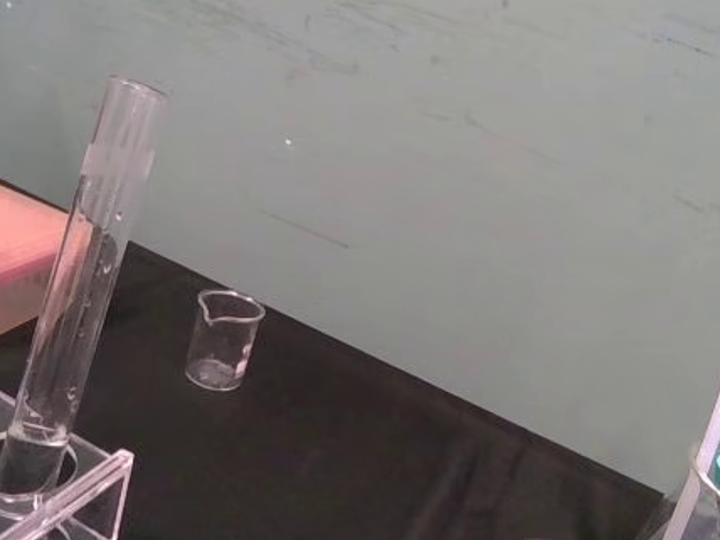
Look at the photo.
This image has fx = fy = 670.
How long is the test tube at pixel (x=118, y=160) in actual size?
~12.8 centimeters

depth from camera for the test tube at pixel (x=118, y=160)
~19.1 centimeters

